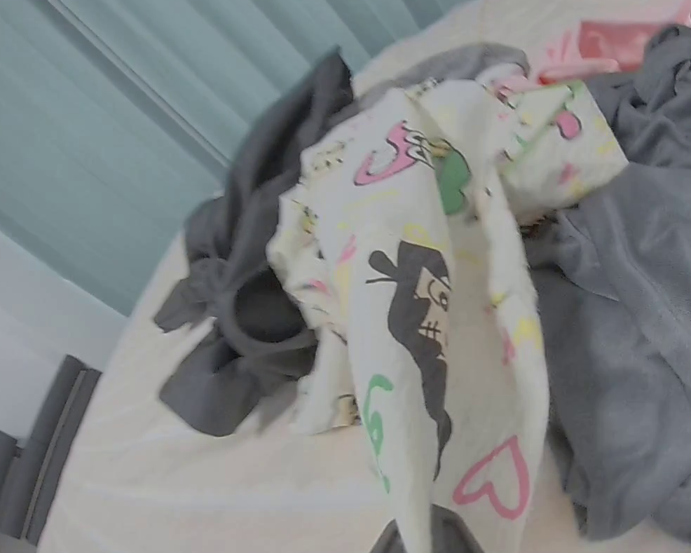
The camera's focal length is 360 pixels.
**Question:** Estimate the distance between the camera and the spot at (220, 144).
**Answer:** around 62.0 inches

**Question:** Between the spot at (220, 144) and the spot at (291, 516), how far is it?
**Answer:** around 64.7 inches

**Question:** How far does the camera sit from the spot at (258, 460)?
**Answer:** around 9.8 inches

**Question:** Can you estimate how far the spot at (661, 80) is from the spot at (258, 460)?
**Answer:** around 13.5 inches

**Question:** How much depth separates the spot at (661, 80) from the spot at (263, 218)?
**Answer:** around 6.4 inches

**Question:** For this image, determine the depth of the spot at (522, 146).
**Answer:** around 5.7 inches

**Question:** I want to know how far the spot at (291, 516) is from the camera.
**Answer:** around 7.7 inches

**Question:** From the viewpoint of this shot, is the spot at (634, 518) under 2 inches away?
**Answer:** no

